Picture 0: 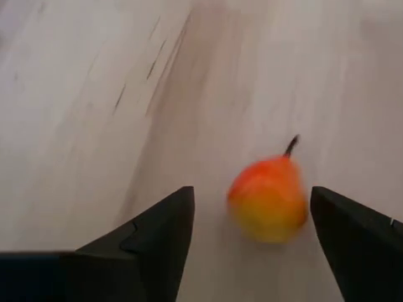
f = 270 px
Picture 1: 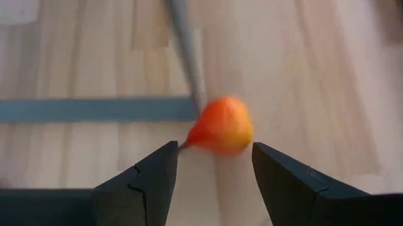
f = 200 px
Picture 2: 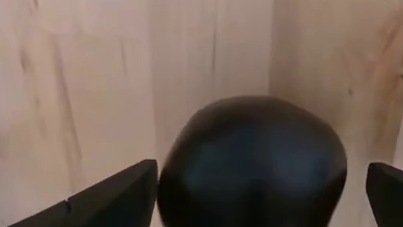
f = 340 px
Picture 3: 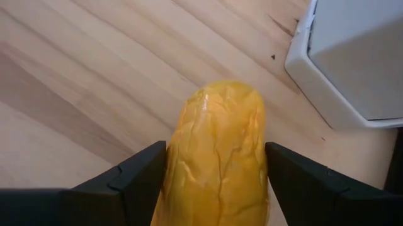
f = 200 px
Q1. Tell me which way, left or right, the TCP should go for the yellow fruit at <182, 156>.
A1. left

